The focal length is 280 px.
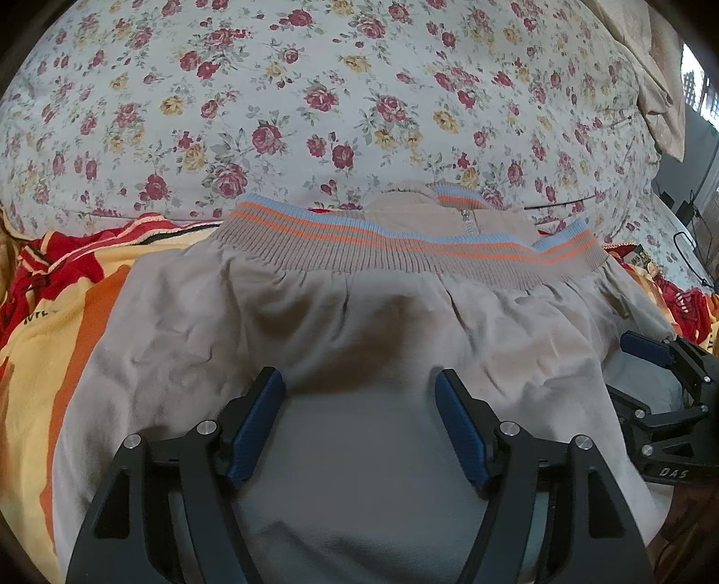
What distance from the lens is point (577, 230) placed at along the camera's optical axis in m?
0.204

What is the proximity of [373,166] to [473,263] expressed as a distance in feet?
0.420

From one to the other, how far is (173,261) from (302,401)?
9.3cm

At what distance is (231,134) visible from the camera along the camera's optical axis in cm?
18.4

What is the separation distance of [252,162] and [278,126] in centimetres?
3.8

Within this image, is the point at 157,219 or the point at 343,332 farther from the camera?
the point at 157,219

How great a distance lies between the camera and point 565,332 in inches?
4.82

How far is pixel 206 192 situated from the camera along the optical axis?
19.9cm

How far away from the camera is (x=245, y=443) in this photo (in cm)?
7.1

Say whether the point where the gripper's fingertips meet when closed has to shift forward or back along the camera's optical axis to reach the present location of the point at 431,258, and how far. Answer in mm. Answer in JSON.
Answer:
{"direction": "forward", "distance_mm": 21}

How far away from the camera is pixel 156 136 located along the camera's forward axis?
16.4cm

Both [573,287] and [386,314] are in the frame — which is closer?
[386,314]

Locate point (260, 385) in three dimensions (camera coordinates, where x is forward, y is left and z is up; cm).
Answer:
(9.6, 3.7, -3.2)

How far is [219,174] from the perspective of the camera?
0.196 metres

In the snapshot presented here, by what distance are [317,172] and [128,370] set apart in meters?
0.202

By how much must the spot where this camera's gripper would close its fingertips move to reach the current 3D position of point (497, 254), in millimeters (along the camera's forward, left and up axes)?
(39, -94, 67)

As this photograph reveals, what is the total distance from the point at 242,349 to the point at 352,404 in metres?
0.053

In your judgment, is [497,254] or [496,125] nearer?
[497,254]

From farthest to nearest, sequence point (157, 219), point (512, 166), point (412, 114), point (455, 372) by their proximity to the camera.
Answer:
1. point (512, 166)
2. point (412, 114)
3. point (157, 219)
4. point (455, 372)

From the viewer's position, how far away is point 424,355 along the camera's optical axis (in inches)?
4.60

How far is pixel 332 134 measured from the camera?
20.4cm

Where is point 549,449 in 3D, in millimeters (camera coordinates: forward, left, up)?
(61, -59, -46)

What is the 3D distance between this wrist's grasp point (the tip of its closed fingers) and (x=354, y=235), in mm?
75

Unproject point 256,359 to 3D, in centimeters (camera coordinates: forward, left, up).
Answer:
(11.5, 4.5, -2.6)

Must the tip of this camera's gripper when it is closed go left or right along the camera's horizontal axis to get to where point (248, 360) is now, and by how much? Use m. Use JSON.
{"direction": "left", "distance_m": 0.049}

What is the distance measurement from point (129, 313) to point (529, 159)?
0.382 meters

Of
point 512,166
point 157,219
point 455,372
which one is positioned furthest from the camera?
point 512,166
